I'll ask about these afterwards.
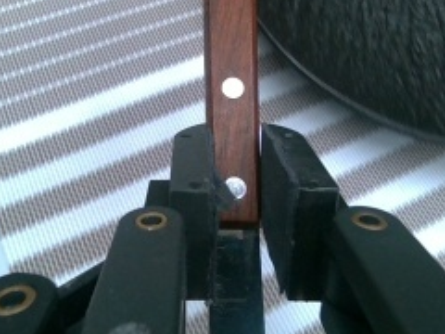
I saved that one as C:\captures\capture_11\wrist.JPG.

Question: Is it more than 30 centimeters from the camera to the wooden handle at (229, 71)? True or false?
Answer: false

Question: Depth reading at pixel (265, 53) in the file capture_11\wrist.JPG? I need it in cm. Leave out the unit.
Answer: 19.4

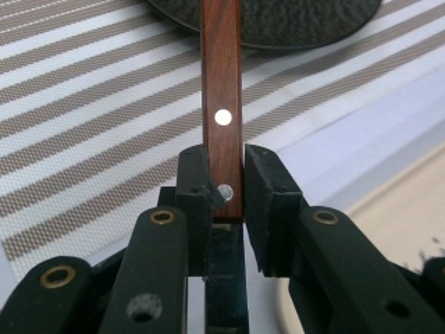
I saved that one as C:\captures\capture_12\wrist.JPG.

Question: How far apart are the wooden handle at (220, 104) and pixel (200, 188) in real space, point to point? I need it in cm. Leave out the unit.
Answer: 3.8

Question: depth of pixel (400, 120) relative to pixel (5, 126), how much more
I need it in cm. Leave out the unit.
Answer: 5.4

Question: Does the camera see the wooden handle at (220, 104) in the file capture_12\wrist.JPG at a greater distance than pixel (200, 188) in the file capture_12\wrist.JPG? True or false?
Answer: true

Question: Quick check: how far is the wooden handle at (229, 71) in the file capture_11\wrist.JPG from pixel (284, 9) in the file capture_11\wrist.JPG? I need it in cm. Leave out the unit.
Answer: 9.4

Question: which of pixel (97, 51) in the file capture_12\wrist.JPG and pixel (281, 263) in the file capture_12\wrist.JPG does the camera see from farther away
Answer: pixel (97, 51) in the file capture_12\wrist.JPG

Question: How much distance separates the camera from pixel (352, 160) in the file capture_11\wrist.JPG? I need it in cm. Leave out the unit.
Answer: 17.9

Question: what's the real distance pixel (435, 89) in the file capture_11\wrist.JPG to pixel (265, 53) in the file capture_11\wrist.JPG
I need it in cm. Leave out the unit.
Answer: 7.6

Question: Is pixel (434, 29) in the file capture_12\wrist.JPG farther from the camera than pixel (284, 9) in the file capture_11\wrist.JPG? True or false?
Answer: true

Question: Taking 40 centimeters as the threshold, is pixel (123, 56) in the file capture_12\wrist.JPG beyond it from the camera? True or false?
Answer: false

